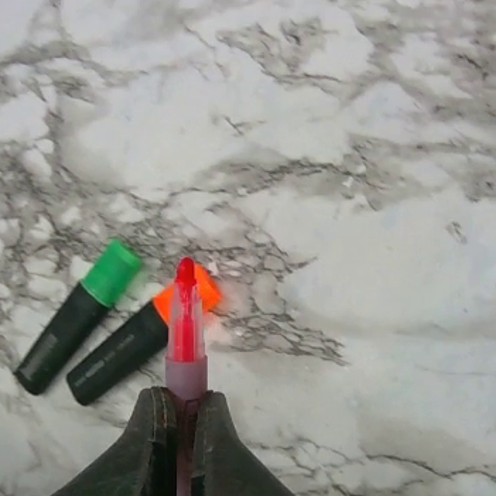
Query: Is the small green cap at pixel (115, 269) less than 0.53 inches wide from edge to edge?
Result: No.
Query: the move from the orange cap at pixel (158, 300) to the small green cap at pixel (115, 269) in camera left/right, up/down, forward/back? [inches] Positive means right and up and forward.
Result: -1.1, 0.8, 0.7
